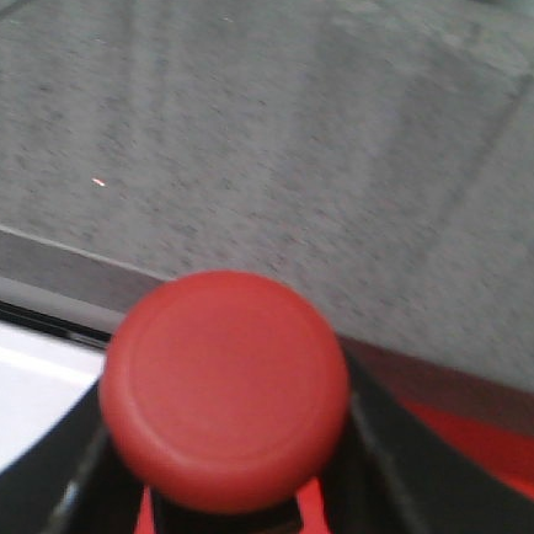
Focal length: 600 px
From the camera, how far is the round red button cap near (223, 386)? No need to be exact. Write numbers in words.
Eight centimetres

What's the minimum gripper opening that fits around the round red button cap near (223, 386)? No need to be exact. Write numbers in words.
Three centimetres

